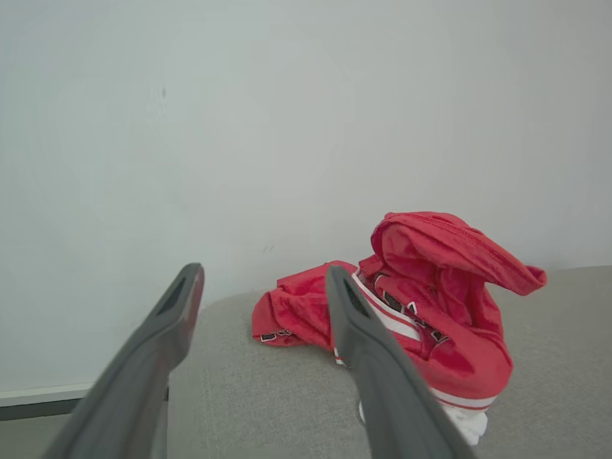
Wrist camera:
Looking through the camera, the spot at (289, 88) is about 19 in away.
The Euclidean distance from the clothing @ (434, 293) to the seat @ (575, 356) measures 8 in.
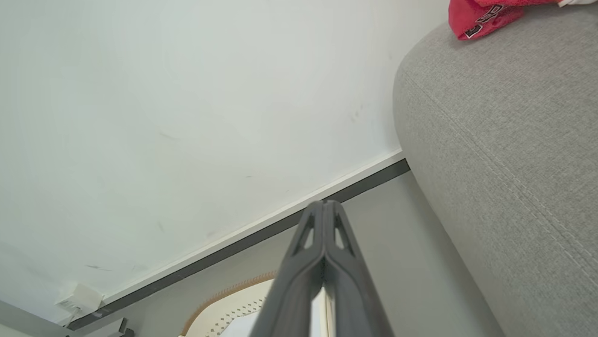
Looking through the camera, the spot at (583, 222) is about 6 in away.
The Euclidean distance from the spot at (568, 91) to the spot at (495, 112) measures 2 in.
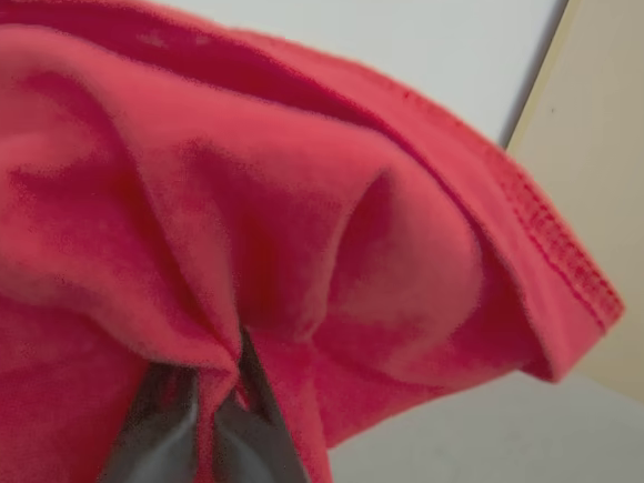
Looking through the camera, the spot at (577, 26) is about 39 in away.
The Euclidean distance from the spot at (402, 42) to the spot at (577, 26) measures 20 in.
